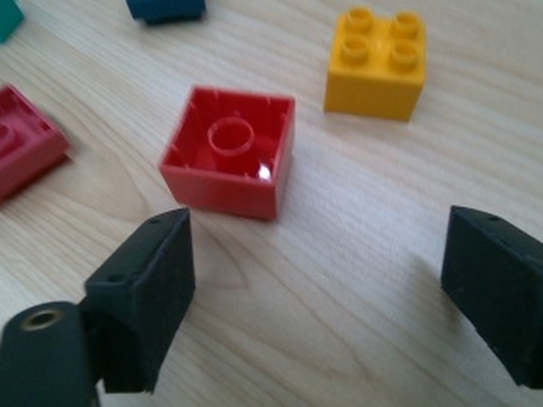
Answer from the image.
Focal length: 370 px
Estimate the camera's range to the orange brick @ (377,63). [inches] 4.7 inches
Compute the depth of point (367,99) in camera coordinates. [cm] 12.7 centimetres
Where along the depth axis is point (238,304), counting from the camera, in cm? 10.3 centimetres
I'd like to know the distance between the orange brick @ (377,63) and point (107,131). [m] 0.098 metres
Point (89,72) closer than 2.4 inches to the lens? no
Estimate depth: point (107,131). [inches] 5.4 inches
